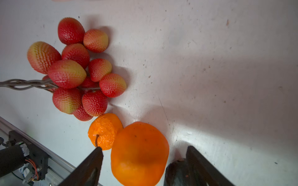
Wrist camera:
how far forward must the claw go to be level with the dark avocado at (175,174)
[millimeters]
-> 9 millimeters
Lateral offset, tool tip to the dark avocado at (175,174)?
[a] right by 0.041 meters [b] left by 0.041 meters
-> a
